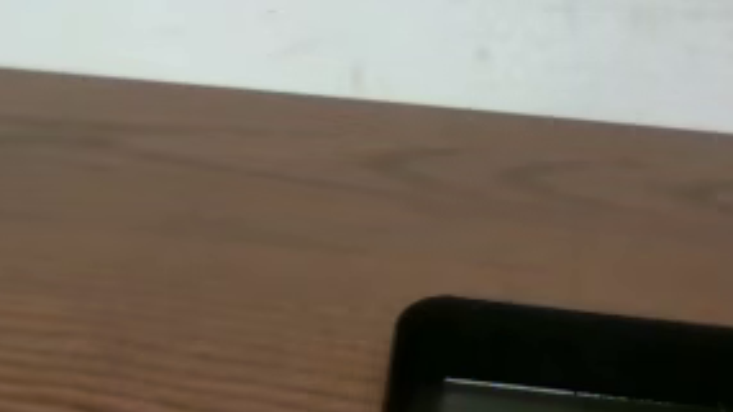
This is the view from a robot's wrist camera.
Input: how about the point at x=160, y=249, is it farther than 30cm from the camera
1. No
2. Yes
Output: 2
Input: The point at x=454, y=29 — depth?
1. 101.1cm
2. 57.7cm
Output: 2
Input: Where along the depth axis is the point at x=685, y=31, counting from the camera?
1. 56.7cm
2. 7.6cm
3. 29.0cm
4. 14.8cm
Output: 1
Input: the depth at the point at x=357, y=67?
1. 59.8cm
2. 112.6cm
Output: 1
